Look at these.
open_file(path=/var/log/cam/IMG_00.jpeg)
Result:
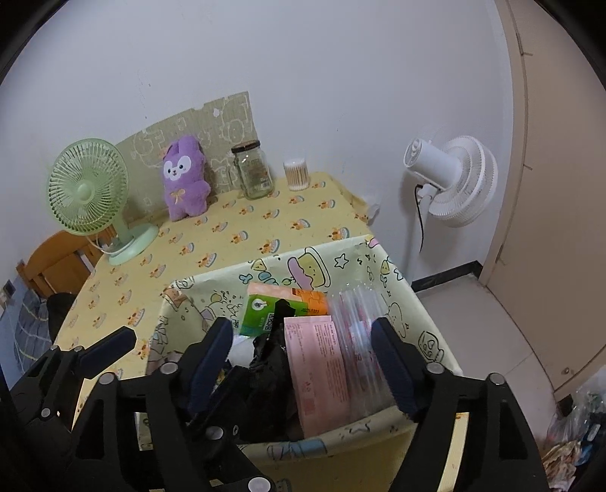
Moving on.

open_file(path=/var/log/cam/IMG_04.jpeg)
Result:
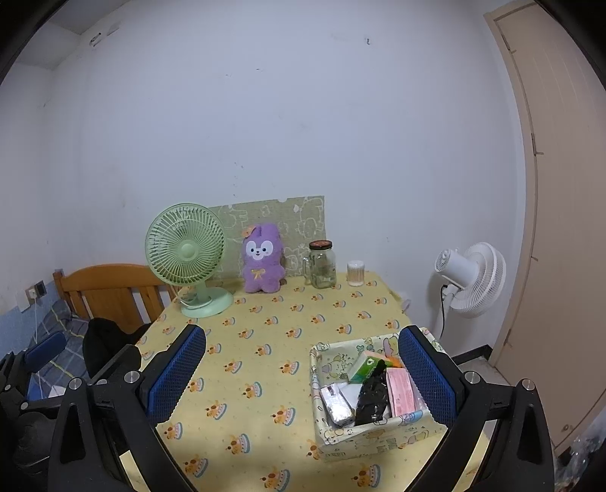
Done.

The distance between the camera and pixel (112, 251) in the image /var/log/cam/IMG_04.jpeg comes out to 787 millimetres.
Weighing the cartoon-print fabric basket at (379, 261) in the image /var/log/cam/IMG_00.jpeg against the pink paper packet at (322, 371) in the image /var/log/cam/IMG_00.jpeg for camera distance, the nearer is the pink paper packet.
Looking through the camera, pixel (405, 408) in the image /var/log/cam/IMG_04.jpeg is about 239 millimetres away.
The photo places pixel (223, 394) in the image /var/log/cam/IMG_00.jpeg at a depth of 89 millimetres.
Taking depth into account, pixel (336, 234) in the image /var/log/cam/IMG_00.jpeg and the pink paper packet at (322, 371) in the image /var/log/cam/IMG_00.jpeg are 269 millimetres apart.
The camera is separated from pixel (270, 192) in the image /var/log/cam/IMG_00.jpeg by 583 millimetres.
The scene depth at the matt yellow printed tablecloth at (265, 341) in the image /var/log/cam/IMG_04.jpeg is 510 millimetres.
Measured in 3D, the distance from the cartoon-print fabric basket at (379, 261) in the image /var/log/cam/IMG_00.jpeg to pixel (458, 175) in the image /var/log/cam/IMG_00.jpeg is 543 millimetres.
